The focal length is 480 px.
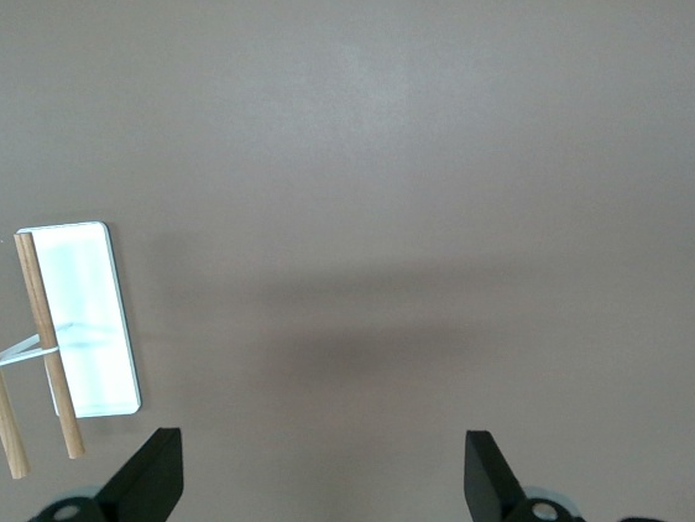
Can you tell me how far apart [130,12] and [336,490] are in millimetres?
605

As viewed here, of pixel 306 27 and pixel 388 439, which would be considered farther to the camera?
pixel 388 439

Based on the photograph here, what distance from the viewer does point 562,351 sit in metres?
0.56

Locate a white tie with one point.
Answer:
[16,353]

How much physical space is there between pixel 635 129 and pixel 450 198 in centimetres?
21.0

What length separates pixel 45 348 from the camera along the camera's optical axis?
0.48 metres

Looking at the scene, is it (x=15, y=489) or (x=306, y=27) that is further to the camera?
(x=15, y=489)

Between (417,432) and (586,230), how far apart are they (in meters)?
0.31

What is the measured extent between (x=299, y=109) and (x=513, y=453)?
0.48 metres

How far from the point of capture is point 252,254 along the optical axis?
55.5 centimetres

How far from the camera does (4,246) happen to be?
56.9cm

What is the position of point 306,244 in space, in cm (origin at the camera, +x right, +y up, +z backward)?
(-4.7, 1.9, -54.9)

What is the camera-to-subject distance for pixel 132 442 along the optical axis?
60.8 cm

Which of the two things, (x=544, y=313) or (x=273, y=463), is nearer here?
(x=544, y=313)

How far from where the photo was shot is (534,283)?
1.785 ft

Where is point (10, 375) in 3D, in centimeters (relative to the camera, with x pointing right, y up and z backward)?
(-41.9, -14.2, -59.9)

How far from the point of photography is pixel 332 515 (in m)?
0.61

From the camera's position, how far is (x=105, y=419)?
0.60 m
